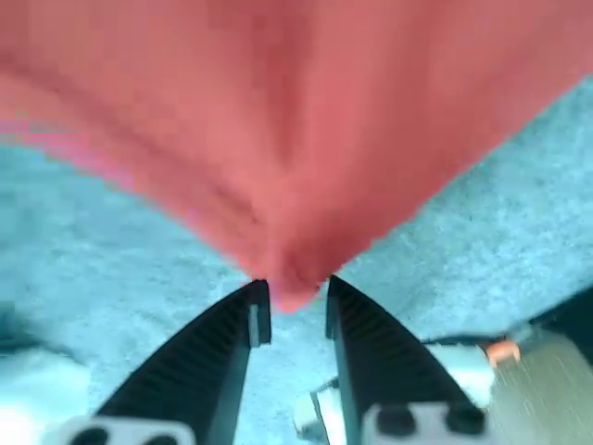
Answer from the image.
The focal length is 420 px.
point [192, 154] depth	11.7 centimeters
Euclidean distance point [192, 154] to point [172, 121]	1.1 centimeters
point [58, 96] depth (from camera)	9.9 centimeters
